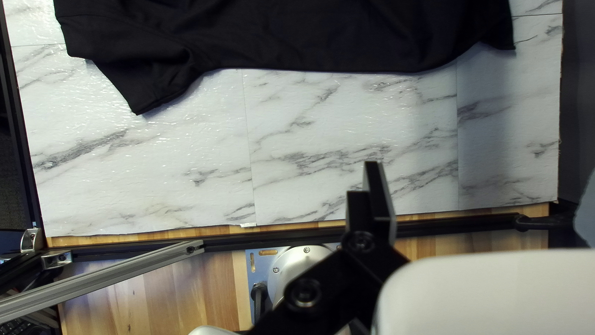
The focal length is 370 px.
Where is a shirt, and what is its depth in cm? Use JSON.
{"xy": [317, 20], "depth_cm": 51.8}
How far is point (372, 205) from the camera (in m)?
0.111
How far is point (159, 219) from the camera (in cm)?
55.2
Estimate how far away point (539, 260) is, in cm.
7.4
